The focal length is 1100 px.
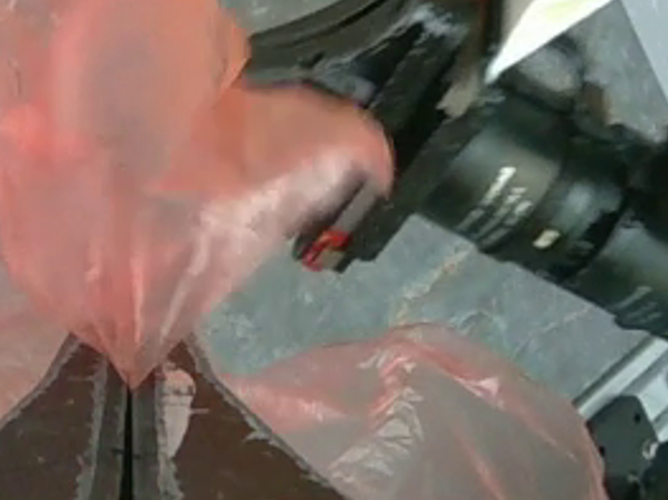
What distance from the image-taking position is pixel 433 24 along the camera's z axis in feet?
1.027

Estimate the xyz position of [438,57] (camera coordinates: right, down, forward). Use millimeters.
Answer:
(28, -56, 321)

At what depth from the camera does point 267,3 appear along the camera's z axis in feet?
2.012

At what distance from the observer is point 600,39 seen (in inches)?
30.97

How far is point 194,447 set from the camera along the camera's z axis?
0.297 feet

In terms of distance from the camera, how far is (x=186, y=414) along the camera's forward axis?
3.84 inches

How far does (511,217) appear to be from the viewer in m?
0.349

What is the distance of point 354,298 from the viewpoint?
624mm

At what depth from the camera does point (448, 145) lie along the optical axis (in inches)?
12.74

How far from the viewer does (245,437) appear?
94 millimetres
